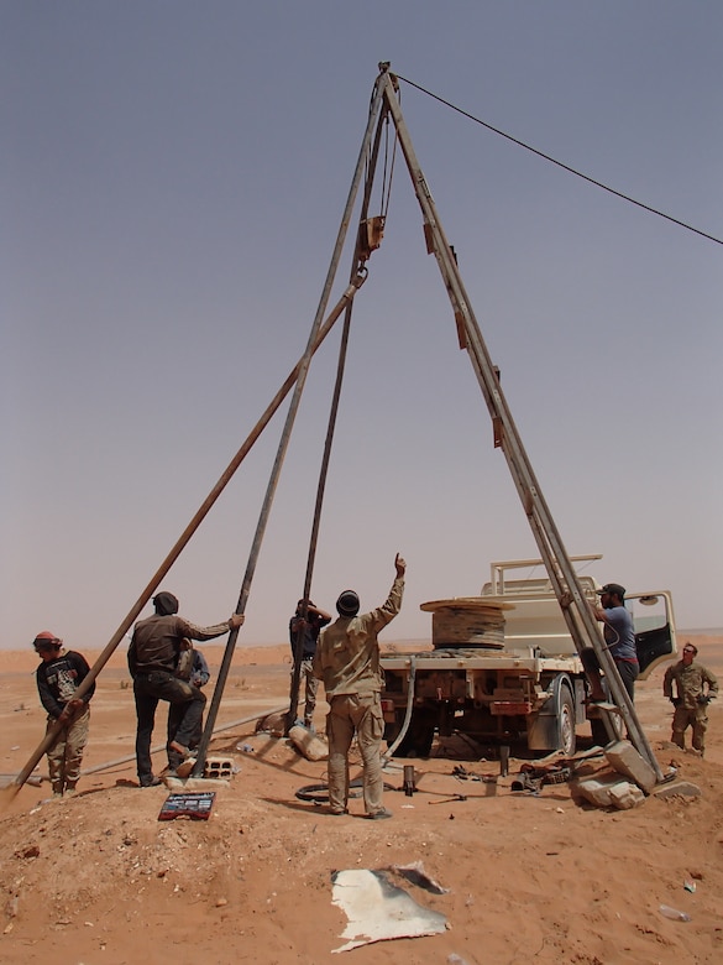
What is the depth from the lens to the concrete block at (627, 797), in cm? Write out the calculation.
Edges: (609, 795), (644, 796)
True size parallel to the image plane ≈ 31.3 cm
Apparent size = √((644 - 609)² + (796 - 795)²) = 35 px
Focal length ≈ 730 px
Depth = focal length · true size / apparent size = 730 · 31.3 / 35 = 652.8 cm
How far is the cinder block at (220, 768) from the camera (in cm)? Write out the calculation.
Edges: (203, 769), (234, 769)
True size parallel to the image plane ≈ 30.6 cm
Apparent size = 234 - 203 = 31 px
Depth = focal length · true size / apparent size = 730 · 30.6 / 31 = 720.6 cm
